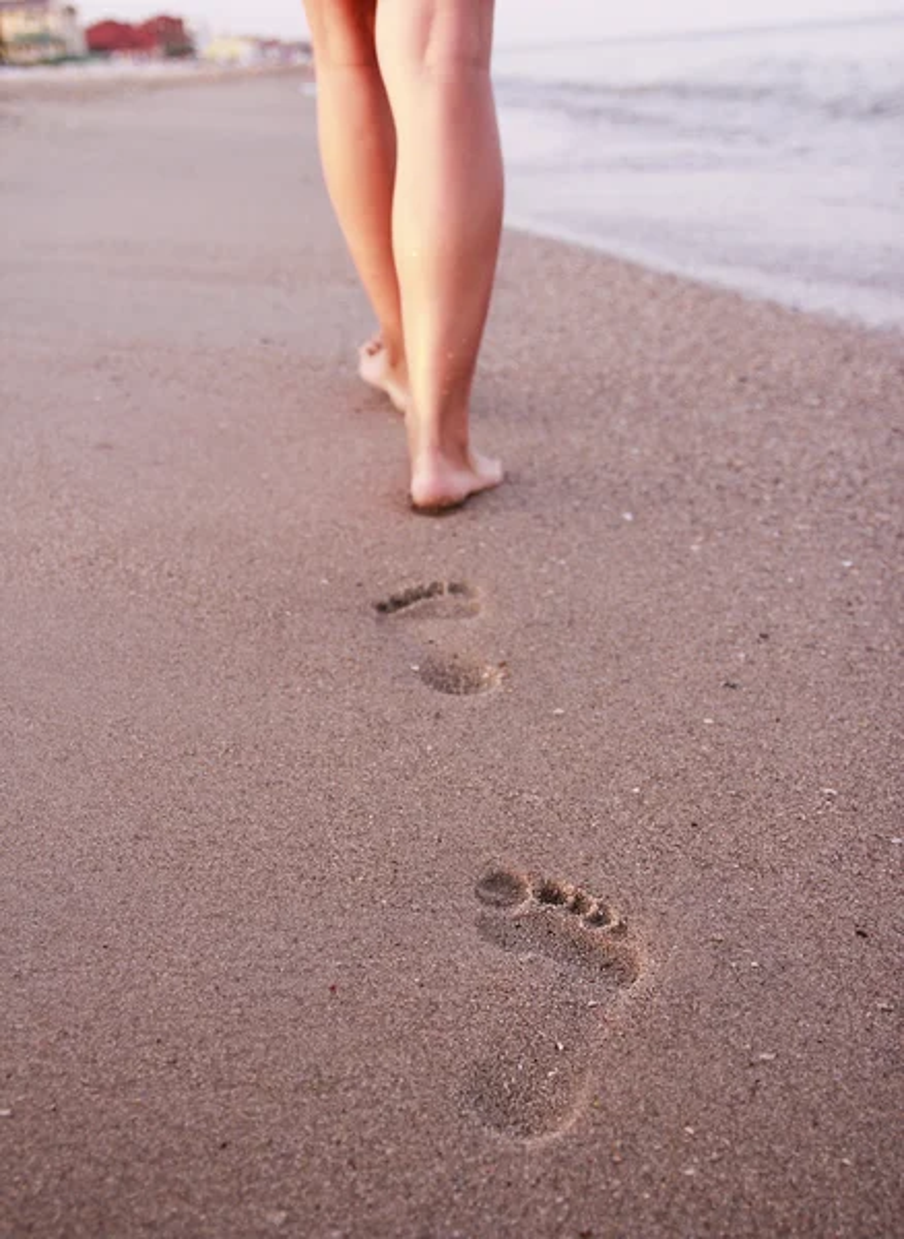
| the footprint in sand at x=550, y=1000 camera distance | 1.24 m. |
